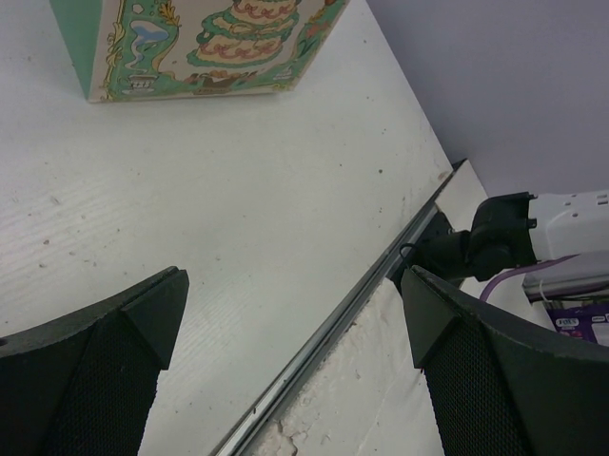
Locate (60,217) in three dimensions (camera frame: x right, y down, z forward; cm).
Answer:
(-16.9, -0.9, 24.8)

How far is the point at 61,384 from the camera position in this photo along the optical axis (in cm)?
7.5

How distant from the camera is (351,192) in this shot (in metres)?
0.469

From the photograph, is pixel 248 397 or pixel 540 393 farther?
pixel 248 397

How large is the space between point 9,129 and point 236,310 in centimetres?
20.5

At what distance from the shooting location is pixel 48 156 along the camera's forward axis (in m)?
0.253

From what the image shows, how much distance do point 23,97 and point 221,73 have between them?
14.3cm

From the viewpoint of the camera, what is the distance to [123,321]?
100mm

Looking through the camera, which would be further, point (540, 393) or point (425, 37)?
point (425, 37)

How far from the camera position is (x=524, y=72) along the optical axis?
0.612 metres

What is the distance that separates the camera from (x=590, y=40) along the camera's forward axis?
1.808 ft

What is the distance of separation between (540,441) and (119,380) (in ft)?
0.318

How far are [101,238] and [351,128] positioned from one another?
0.351 m

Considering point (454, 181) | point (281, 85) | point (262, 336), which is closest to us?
point (262, 336)

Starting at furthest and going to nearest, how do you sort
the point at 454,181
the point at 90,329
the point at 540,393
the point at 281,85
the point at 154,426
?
the point at 454,181
the point at 281,85
the point at 154,426
the point at 90,329
the point at 540,393

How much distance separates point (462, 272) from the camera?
475 mm

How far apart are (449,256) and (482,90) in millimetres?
361

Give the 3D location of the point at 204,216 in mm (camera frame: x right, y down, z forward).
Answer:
(-92, -13, 320)

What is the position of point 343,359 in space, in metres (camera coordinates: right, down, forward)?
(0.033, 0.128, 0.368)

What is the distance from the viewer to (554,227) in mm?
390

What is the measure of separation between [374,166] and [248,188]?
223 mm

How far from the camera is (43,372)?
69mm

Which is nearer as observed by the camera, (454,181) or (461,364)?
(461,364)
